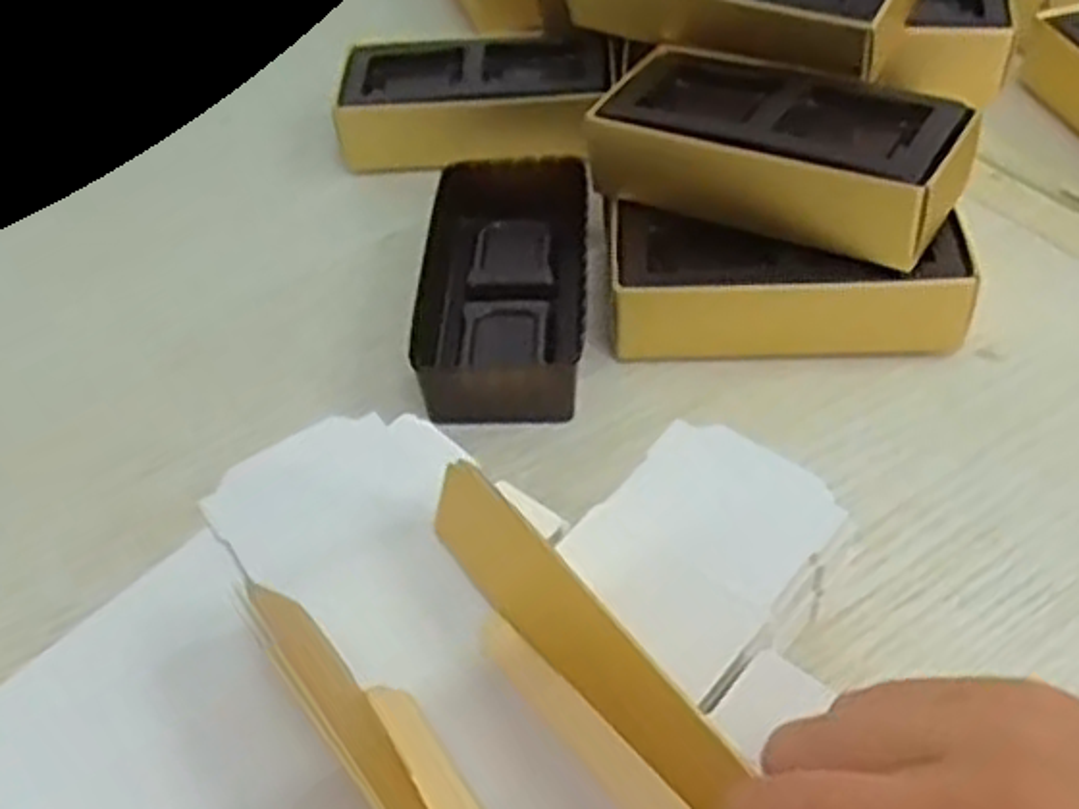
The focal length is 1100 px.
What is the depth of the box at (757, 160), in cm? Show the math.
Endpoints: (589, 108), (961, 193)
Actual size ≈ 12.7 cm
Apparent size = √((961 - 589)² + (193 - 108)²) = 382 px
Distance = focal length × actual size / apparent size = 1100 × 12.7 / 382 = 36.6 cm
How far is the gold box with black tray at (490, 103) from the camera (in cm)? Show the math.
Endpoints: (334, 101), (608, 89)
Actual size ≈ 11.7 cm
Apparent size = √((608 - 334)² + (101 - 89)²) = 274 px
Distance = focal length × actual size / apparent size = 1100 × 11.7 / 274 = 47.0 cm
